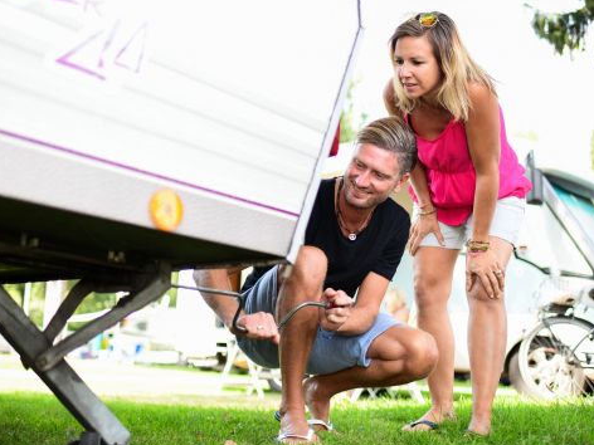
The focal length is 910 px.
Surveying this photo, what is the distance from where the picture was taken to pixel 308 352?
126 inches

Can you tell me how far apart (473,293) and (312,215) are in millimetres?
715

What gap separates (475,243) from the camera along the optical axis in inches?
137

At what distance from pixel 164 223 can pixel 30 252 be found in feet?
1.69

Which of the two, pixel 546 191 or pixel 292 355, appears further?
pixel 546 191

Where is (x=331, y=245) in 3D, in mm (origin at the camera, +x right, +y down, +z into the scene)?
(126, 85, 3316)

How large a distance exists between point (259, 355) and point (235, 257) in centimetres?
95

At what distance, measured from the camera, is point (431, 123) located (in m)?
3.59

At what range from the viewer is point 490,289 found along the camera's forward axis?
342 cm

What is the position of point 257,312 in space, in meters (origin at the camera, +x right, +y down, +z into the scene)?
(-0.14, 0.32, 3.22)

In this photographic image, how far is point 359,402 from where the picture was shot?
5.99 m

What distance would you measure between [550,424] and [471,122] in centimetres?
121

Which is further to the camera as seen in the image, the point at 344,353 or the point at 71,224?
the point at 344,353

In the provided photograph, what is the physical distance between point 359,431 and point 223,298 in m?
0.90

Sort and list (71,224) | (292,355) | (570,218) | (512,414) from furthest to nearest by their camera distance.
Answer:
(570,218) → (512,414) → (292,355) → (71,224)

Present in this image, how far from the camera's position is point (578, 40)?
35.7ft

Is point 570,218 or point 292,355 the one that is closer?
point 292,355

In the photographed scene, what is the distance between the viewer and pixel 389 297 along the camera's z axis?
8.18m

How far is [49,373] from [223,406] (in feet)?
11.4

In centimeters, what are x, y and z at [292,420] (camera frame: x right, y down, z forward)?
(-2, 68, 309)

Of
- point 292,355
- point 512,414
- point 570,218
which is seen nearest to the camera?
point 292,355

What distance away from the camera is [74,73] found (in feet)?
6.75

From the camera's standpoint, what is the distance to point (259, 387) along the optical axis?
812cm
